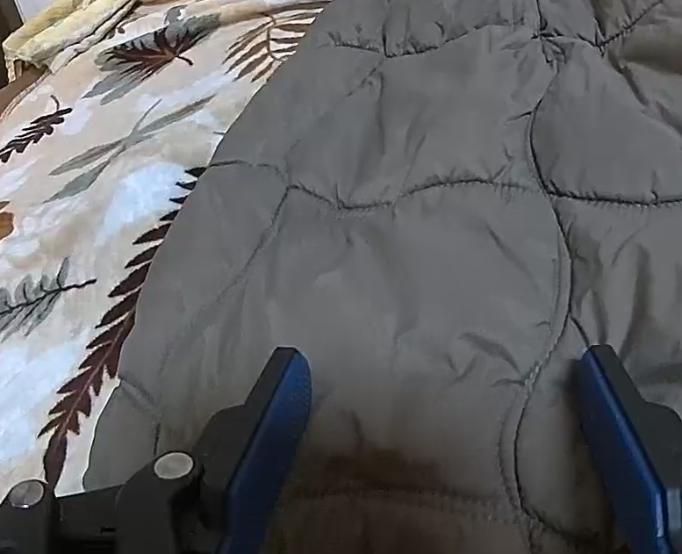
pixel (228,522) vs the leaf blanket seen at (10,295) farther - The leaf blanket seen at (10,295)
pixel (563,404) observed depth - 10.7 cm
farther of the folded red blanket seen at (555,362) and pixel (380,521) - Folded red blanket not visible
